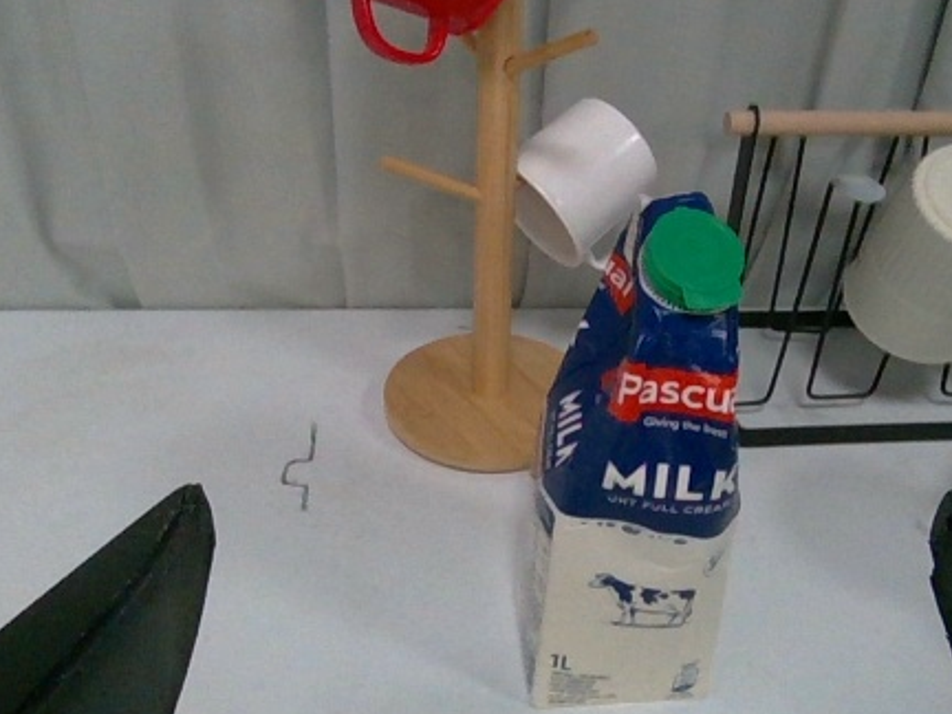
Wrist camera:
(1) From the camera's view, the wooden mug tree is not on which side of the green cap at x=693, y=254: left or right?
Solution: right
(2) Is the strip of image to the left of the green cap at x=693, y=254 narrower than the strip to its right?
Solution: no
